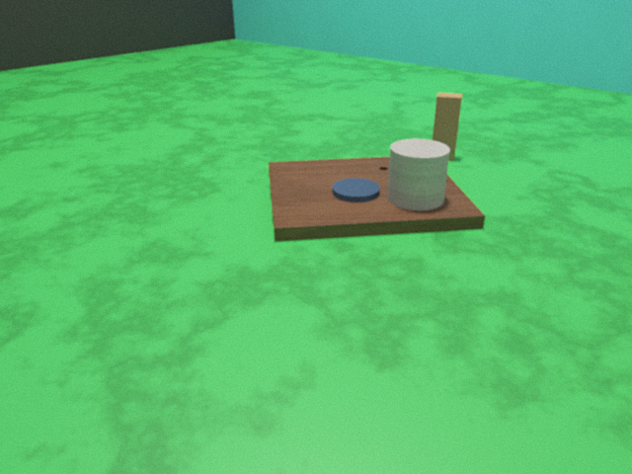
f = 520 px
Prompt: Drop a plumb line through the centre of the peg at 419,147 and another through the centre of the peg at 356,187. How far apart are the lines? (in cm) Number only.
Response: 5.8

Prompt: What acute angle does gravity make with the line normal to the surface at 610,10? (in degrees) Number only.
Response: 90

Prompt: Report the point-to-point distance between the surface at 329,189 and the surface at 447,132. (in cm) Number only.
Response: 18.5

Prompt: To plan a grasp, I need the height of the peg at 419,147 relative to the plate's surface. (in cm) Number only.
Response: 5.1

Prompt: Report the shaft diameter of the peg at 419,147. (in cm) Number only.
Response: 5.4

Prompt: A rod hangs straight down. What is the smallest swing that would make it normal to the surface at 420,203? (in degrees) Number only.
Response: 90

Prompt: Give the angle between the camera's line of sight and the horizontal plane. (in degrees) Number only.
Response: 28

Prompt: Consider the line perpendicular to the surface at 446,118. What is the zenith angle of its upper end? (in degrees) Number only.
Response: 90

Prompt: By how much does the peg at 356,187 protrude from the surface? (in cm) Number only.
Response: 0.6

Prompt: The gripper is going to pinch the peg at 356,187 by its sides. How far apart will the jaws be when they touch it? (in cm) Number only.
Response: 4.7

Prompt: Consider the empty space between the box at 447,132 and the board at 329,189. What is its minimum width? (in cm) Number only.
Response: 2.0

